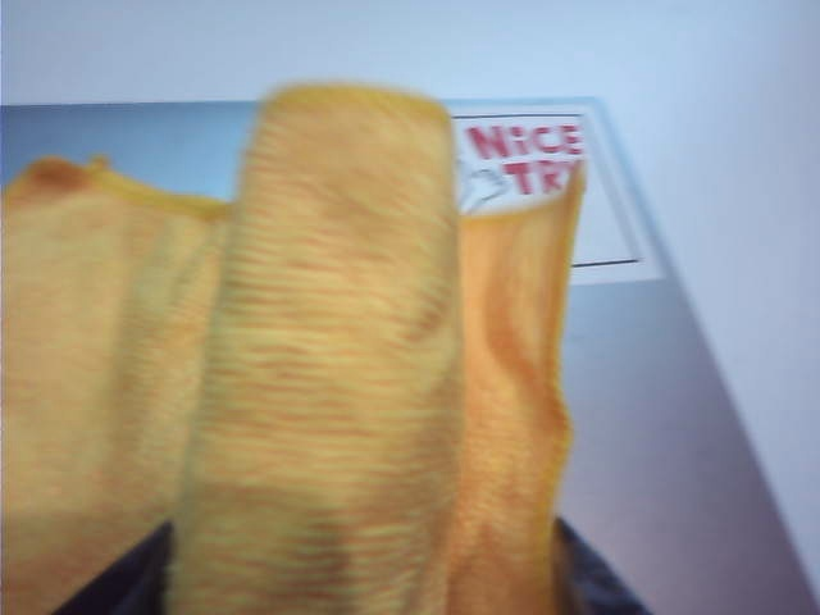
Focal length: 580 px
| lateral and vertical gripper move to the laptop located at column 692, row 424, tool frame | Right by 10cm / down by 4cm. |
